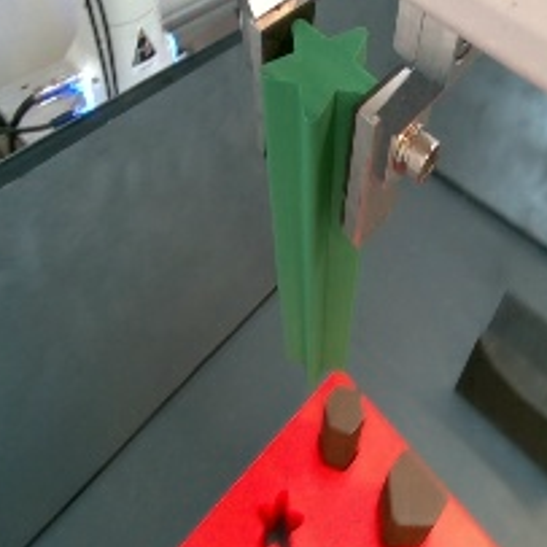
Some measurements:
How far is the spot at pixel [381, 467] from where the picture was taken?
Looks like 0.356 metres.
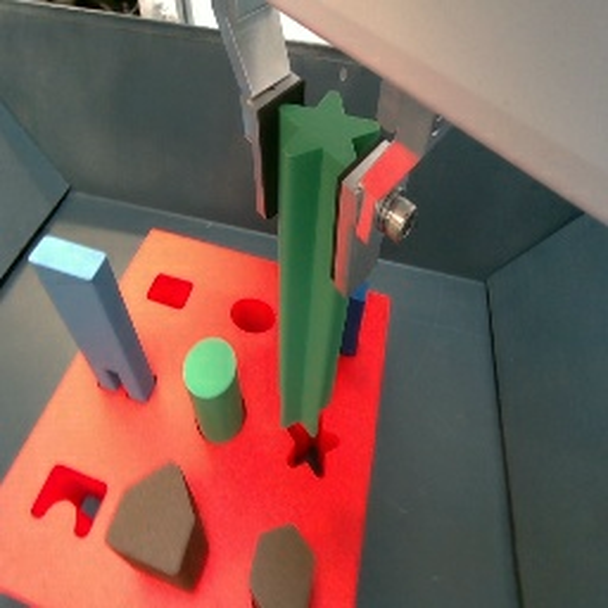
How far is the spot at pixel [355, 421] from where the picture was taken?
Looks like 0.265 metres.
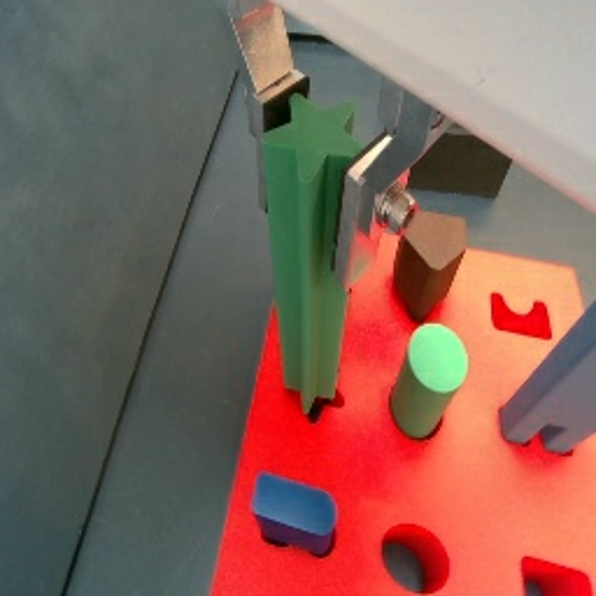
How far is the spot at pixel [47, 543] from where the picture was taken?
Looks like 0.238 metres.
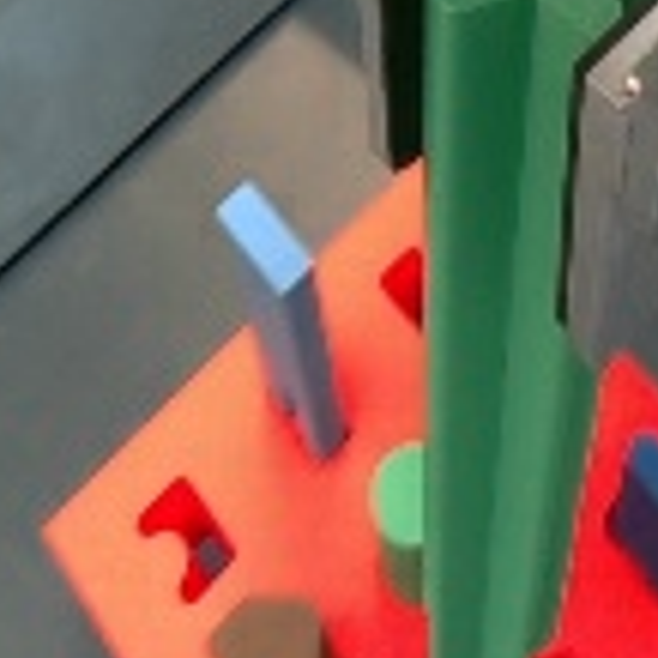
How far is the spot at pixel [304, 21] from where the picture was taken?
Looks like 0.601 metres.
